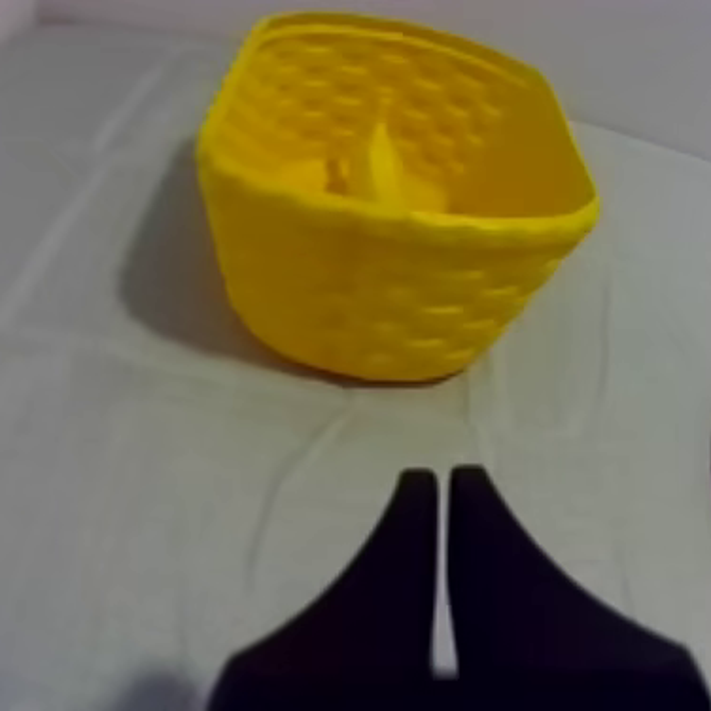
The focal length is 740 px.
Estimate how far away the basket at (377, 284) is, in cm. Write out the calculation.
Actual span ~ 18.0 cm
Opposite edges: (198, 155), (572, 248)
Span in pixels = sqrt((572 - 198)**2 + (248 - 155)**2) = 385 px
Depth = focal length * actual span / span in pixels = 740 * 18.0 / 385 = 34.6 cm
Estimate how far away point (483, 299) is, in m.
0.350
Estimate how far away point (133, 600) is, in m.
0.273
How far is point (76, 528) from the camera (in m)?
0.291
